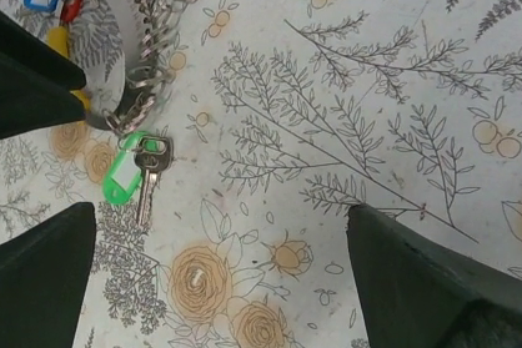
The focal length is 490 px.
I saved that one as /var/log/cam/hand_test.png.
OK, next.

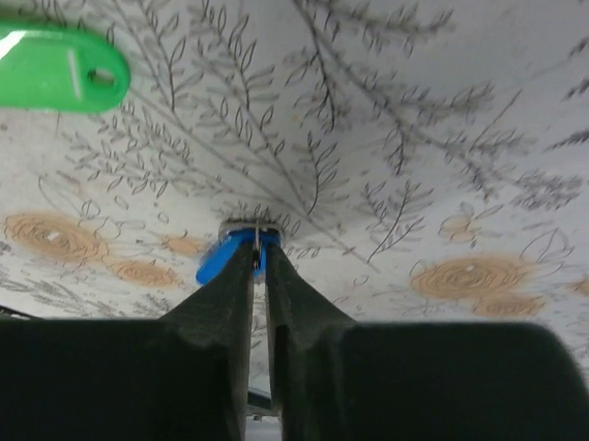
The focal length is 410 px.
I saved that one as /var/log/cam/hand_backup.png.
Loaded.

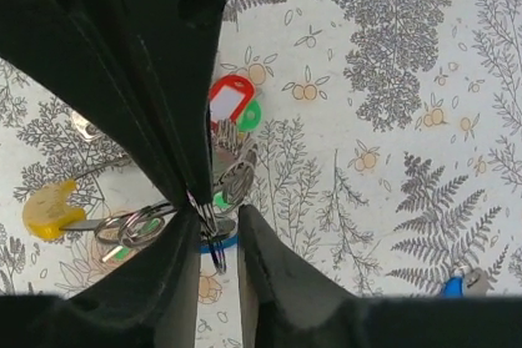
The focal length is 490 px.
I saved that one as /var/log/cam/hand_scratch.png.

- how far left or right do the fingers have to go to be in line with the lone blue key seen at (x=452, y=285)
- Right by 0.160 m
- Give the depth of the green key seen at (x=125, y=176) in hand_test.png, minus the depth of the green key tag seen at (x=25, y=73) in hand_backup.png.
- 0.204 m
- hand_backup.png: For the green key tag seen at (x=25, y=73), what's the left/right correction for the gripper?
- Left by 0.053 m
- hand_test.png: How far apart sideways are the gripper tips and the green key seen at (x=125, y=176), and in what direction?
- Left by 0.058 m
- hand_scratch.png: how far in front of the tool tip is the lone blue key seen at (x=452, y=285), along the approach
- About 0.066 m
